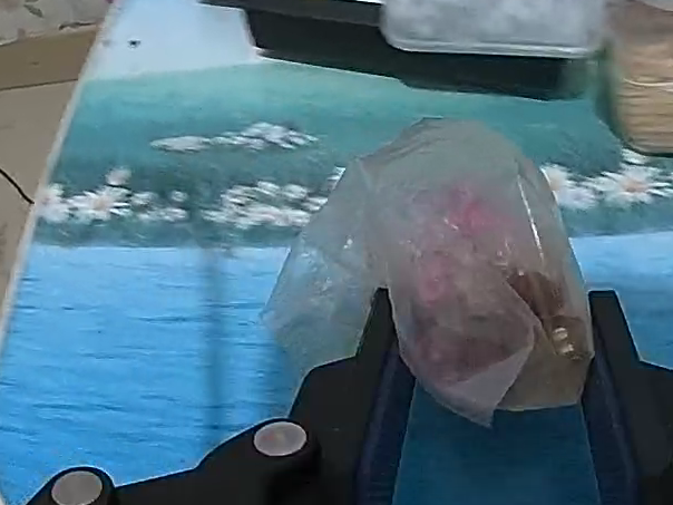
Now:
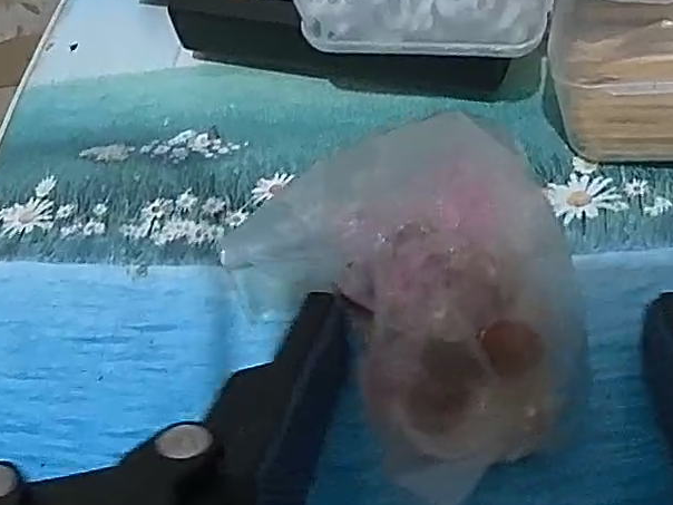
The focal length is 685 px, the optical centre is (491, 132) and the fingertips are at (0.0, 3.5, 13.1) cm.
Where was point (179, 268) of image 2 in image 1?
[265, 249]
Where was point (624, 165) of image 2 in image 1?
[669, 156]
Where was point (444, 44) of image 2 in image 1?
[518, 45]
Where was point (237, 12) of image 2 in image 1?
[313, 13]
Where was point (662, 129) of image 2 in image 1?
out of view
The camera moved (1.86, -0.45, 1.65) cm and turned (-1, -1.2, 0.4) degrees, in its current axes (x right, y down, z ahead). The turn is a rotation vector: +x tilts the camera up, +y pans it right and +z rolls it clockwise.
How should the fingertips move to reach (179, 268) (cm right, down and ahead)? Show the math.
Match in image 1: (265, 249)
Lens distortion: too large to triangulate
Estimated depth ~ 13.6 cm
Right of the camera ~ -6.8 cm
Down from the camera ~ 2.9 cm
Offset = (right, down, depth) - fingertips = (-6.8, 2.9, 13.6) - (0.0, 3.5, 13.1) = (-6.8, -0.6, 0.5) cm
Between the fingers? no
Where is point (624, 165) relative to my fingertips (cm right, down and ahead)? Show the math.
Match in image 1: (669, 156)
Lens distortion: small
With the camera's turn undone = (669, 156) rotated by (1, 1.2, -0.4) degrees = (684, 143)
Parallax in x = 684 - 624 = 60 px
Pixels from centre = 684 - 491 = 193 px
Depth = (focal length * move right - pixels from centre * move ahead) / parallax = (685 * 1.86 - 193 * 1.65) / 60 = (1274.1 - 318.45) / 60 = 955.65 / 60 = 15.9 cm
Right of the camera = (x - centre x) * depth / focal length = (624 - 491) * 15.9 / 685 = 3.1 cm
Down from the camera = (y - centre y) * depth / focal length = (165 - 132) * 15.9 / 685 = 0.8 cm
Offset = (right, down, depth) - fingertips = (3.1, 0.8, 15.9) - (0.0, 3.5, 13.1) = (3.1, -2.7, 2.8) cm
Between the fingers? no
